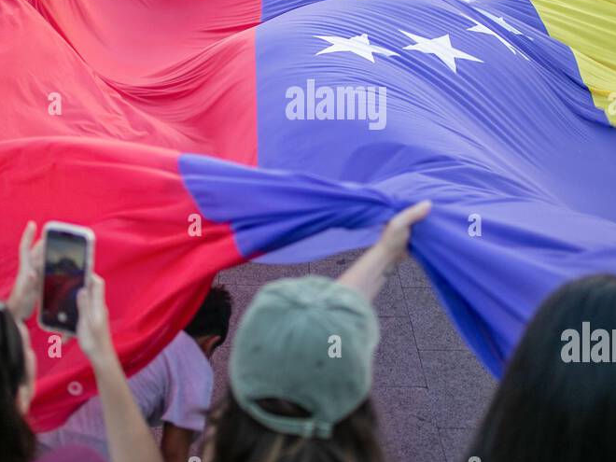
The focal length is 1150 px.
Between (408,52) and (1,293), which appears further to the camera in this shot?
(408,52)

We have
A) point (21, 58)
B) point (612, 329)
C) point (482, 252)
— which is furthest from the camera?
point (21, 58)

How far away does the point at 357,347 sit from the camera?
2.11m

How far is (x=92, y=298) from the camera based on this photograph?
2.50m

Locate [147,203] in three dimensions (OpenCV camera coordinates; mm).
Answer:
(-471, -83, 3386)

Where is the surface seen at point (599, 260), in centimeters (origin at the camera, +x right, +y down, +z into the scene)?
(82, 8, 324)

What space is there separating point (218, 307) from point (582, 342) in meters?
1.92

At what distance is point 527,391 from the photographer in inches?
84.7

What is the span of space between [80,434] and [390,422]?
182cm

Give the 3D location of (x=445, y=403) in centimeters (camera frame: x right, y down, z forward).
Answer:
(60, 75, 505)

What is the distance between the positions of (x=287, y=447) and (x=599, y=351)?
598 mm

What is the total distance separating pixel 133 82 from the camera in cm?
576

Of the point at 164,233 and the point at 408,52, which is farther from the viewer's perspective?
the point at 408,52

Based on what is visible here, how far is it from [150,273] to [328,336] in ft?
4.52

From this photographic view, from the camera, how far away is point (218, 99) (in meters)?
5.03

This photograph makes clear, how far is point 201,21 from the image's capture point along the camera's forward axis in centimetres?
695

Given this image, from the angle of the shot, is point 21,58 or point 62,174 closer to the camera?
point 62,174

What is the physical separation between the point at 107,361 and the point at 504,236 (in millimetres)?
1313

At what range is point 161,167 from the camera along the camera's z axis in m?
3.44

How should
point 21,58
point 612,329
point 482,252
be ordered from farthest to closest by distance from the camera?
1. point 21,58
2. point 482,252
3. point 612,329

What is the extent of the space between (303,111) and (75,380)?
168cm

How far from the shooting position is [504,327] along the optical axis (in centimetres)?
318

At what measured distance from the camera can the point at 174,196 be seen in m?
3.35
